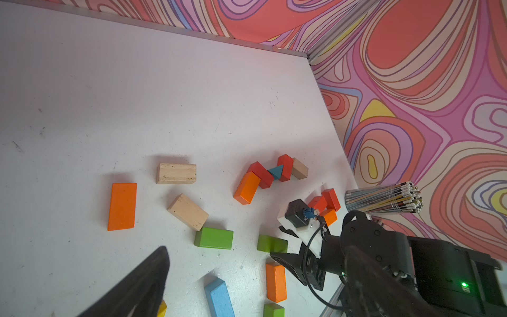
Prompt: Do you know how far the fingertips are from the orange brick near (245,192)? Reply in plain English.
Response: Straight-line range from the fingertips to the orange brick near (245,192): 270 mm.

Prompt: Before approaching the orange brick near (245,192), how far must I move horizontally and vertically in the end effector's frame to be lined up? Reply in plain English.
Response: The in-plane displacement from the gripper axis to the orange brick near (245,192) amounts to 18 mm left and 139 mm down.

